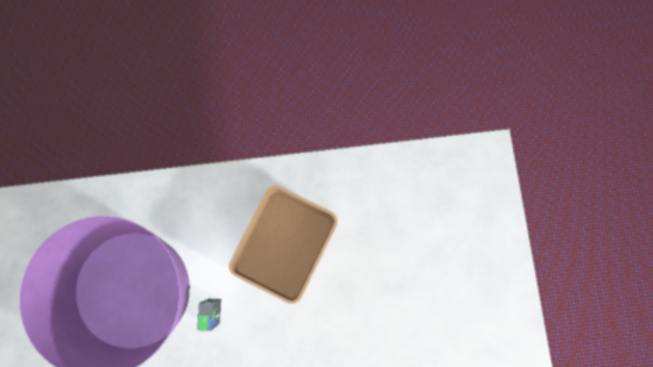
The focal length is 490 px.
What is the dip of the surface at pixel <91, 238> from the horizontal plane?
About 83°
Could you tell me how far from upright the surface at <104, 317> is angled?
About 90°
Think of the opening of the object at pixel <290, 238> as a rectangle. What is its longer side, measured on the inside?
About 17.0 cm
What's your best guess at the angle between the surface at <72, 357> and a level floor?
About 84°
